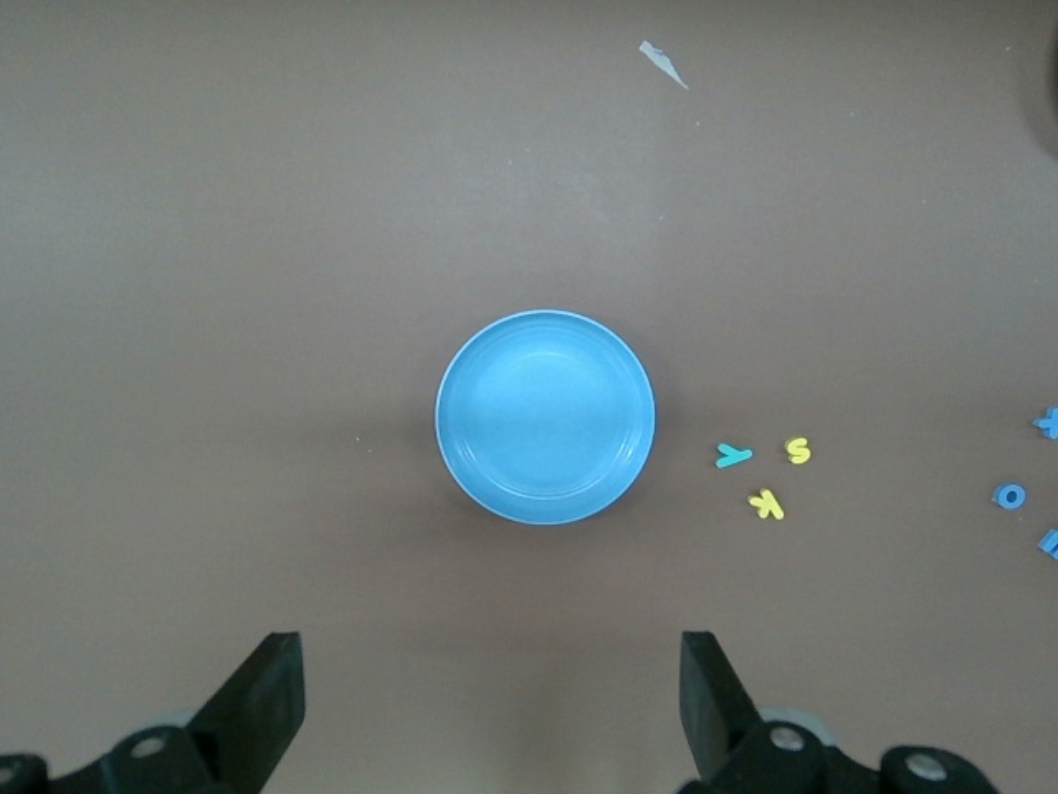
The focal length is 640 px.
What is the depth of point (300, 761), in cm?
66.9
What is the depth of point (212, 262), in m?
0.578
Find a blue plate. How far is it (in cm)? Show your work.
Location: (546, 397)
Edges: (435, 416), (653, 416)
Apparent size = 653 - 435 = 218 px
True size: about 19.7 cm
Distance from the camera = focal length * true size / apparent size = 640 * 19.7 / 218 = 57.8 cm
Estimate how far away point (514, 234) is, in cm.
57.3
